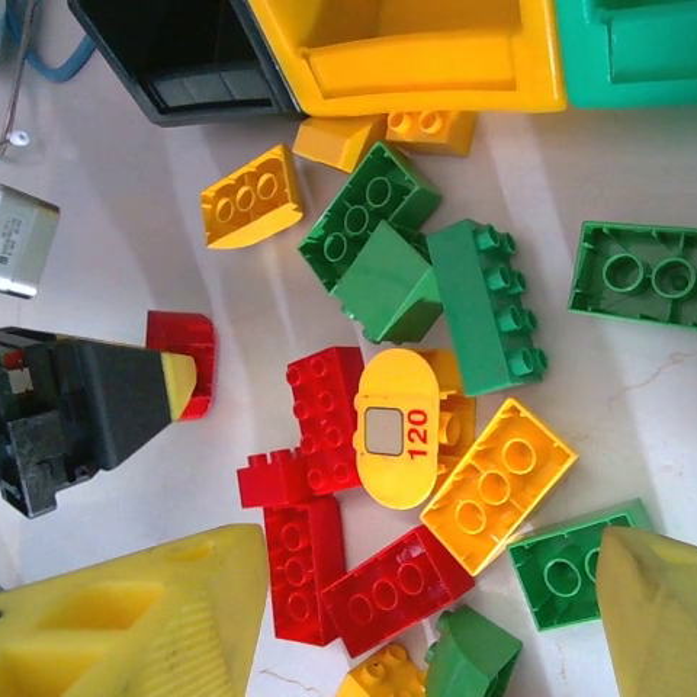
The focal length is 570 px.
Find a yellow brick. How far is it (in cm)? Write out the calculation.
Pixel: (517, 458)
Edge pixels: (462, 461), (528, 514)
Size in pixels = √((528 - 462)² + (514 - 461)²) = 85 px
True size ≈ 3.2 cm
Distance from the camera = focal length · true size / size in pixels = 570 · 3.2 / 85 = 21.5 cm
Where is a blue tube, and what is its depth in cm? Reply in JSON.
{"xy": [61, 73], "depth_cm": 42.1}
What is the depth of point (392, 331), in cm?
23.2
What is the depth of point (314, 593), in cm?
26.2
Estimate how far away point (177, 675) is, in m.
0.063
